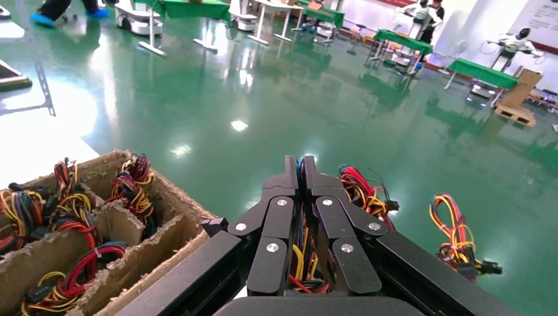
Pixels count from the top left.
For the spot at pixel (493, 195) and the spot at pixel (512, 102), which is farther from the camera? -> The spot at pixel (512, 102)
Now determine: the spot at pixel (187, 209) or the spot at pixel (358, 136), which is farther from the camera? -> The spot at pixel (358, 136)
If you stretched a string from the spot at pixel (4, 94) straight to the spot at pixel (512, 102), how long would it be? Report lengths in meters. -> 7.16 metres
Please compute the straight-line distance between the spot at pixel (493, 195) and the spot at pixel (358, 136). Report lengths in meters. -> 1.39 metres
